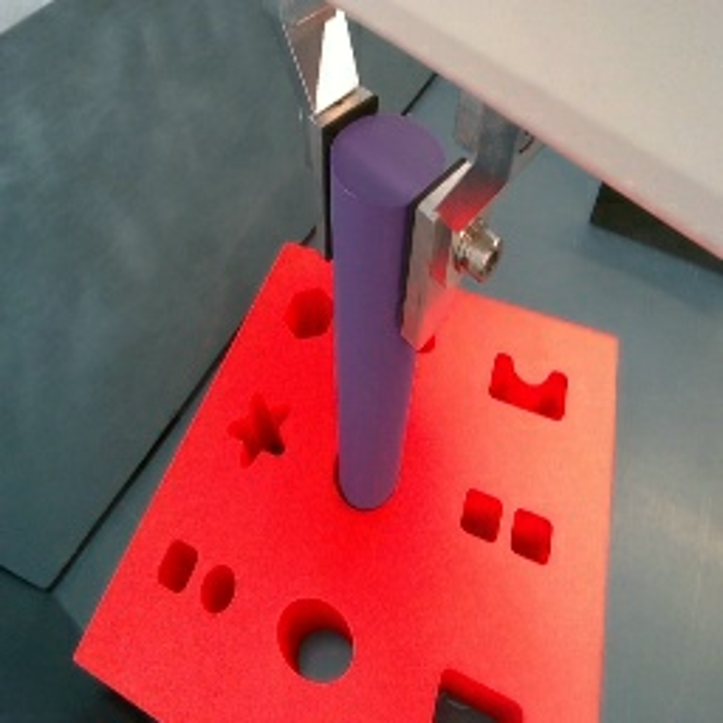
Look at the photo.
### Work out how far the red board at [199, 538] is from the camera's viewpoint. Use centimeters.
23.3 cm

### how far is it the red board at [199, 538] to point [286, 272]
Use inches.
5.8 in

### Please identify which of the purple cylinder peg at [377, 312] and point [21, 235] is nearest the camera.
The purple cylinder peg at [377, 312]

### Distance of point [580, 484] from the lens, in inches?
9.0 in

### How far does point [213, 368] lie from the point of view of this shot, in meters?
0.345 m

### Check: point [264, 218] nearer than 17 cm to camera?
No

